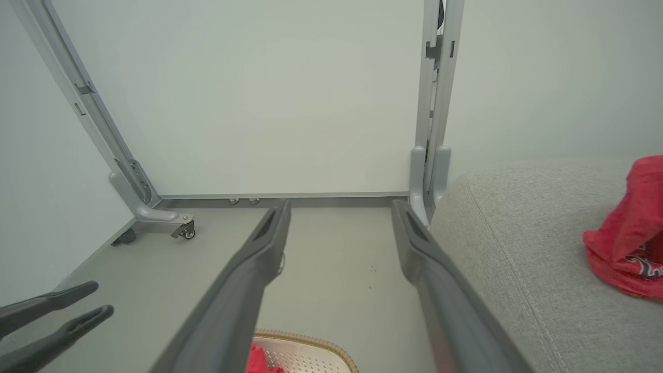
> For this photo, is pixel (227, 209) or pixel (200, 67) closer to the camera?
Pixel (200, 67) is closest.
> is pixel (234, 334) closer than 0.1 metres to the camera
yes
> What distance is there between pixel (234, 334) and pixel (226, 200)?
About 1.094 metres.
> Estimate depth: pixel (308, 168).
Around 0.834 metres.
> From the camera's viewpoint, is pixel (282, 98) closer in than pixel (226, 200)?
yes
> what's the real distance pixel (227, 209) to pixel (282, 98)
Somewhere around 0.530 metres.
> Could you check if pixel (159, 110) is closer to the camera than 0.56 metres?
no
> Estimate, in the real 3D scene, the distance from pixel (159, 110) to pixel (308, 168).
Around 0.507 metres, point to point.
